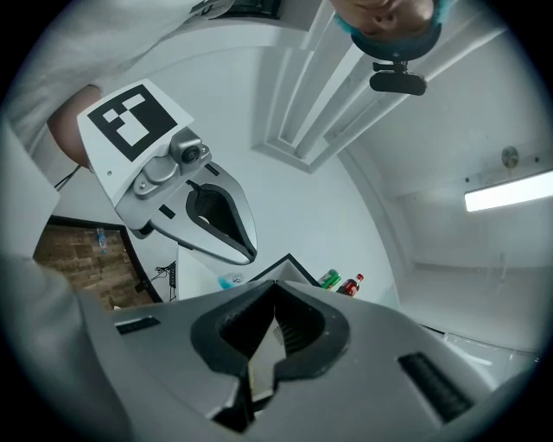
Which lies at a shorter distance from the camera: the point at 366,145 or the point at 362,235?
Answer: The point at 362,235 is closest.
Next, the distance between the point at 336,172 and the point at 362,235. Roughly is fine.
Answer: About 0.8 m.
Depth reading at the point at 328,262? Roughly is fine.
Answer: About 1.2 m.
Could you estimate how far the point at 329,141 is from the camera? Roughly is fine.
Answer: The depth is 1.5 m.
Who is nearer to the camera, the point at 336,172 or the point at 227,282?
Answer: The point at 227,282 is closest.
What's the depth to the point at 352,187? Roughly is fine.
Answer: Estimated at 1.4 m.
